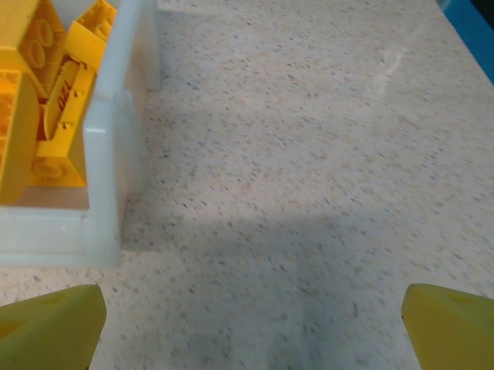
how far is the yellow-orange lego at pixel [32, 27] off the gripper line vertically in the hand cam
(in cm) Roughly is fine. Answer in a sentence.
Relative to where the jaws point in the wrist view, the yellow-orange lego at pixel [32, 27] is 8 cm up.
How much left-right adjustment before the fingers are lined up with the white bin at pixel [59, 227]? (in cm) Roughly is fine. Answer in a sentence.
In the left-right direction, the white bin is displaced from the claw by 8 cm left.
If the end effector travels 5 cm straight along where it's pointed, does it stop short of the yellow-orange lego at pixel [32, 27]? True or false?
true
